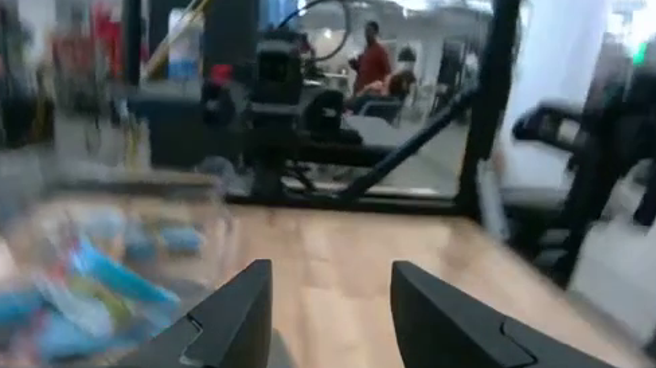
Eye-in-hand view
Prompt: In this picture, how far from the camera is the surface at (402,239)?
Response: 0.604 m

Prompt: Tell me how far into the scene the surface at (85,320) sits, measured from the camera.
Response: 0.326 m

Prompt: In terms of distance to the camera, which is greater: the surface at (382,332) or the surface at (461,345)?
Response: The surface at (382,332)

